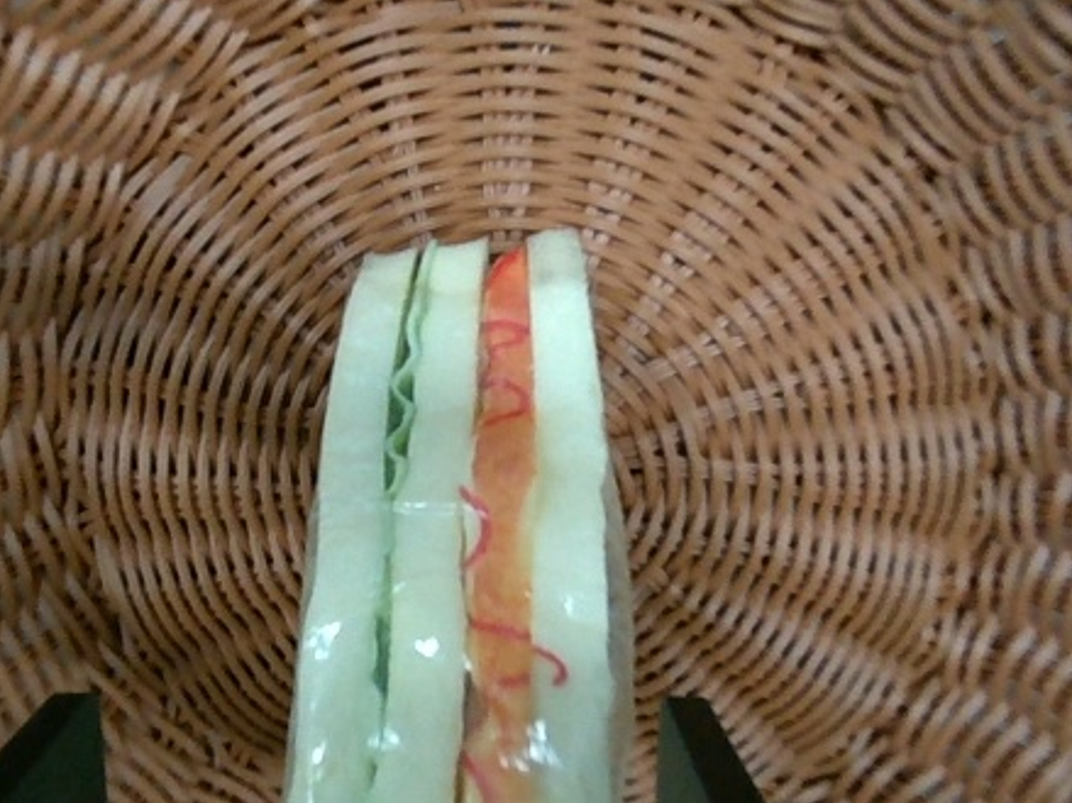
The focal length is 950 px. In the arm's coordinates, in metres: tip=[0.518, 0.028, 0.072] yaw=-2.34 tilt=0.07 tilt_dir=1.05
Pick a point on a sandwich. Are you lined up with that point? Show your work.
Sandwich: at (457, 640)
Going straight down, the gripper lands at: (388, 711)
Gap right in the picture: about 0.014 m
Gap up in the picture: about 0.019 m
Picture right, in the arm's axes = (cos(yaw), sin(yaw)) = (cos(-2.34), sin(-2.34)) = (-0.696, -0.718)
Picture up, in the arm's axes = (-sin(yaw), cos(yaw)) = (0.718, -0.696)
Move = gap right * picture right + gap up * picture up = 0.014 * (-0.696, -0.718) + 0.019 * (0.718, -0.696) = (0.004, -0.023) m
New position = tip + move = (0.518, 0.028) + (0.004, -0.023) = (0.522, 0.005) m
Distance to move = sqrt(0.004^2 + (-0.023)^2) = 0.023 m
Lined up (within 0.02 m)? 0.023 >= 0.02, so no
